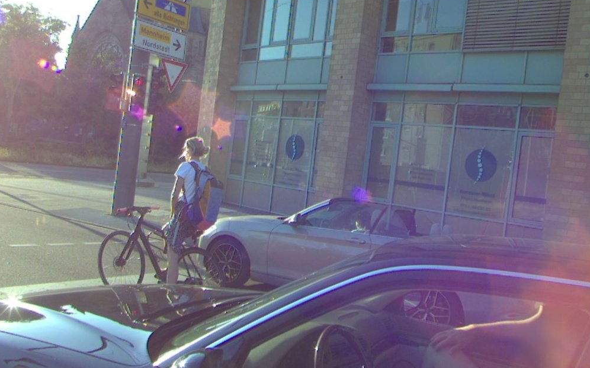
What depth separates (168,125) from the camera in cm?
6137

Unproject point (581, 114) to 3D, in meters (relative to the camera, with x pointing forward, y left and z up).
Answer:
(11.26, -5.36, 1.26)

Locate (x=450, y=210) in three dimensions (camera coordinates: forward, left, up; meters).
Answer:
(13.50, -3.51, -0.58)

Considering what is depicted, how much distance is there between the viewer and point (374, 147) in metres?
14.8

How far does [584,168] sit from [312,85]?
721 centimetres

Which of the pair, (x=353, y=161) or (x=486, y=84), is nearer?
(x=486, y=84)

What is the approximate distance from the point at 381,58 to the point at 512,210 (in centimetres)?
484

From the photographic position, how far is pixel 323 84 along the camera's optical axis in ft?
51.5

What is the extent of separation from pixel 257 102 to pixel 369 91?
14.3ft

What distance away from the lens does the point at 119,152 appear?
5921 centimetres

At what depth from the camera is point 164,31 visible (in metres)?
13.4

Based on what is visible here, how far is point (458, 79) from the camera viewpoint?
530 inches

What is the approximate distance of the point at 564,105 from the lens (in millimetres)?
11446

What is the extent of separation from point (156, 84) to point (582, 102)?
16.2 m

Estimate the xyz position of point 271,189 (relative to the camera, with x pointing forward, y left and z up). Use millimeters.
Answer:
(17128, 706, -141)

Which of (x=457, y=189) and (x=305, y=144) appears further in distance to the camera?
(x=305, y=144)

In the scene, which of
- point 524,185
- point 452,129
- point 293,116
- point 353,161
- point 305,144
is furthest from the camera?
point 293,116

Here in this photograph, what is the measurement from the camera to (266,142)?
57.2ft

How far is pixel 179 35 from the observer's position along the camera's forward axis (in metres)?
13.7

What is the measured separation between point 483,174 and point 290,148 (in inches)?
224

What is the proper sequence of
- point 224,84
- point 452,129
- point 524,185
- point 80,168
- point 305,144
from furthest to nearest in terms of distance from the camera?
point 80,168 > point 224,84 > point 305,144 > point 452,129 > point 524,185

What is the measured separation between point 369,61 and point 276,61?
362cm

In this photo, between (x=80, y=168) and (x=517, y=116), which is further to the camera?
(x=80, y=168)
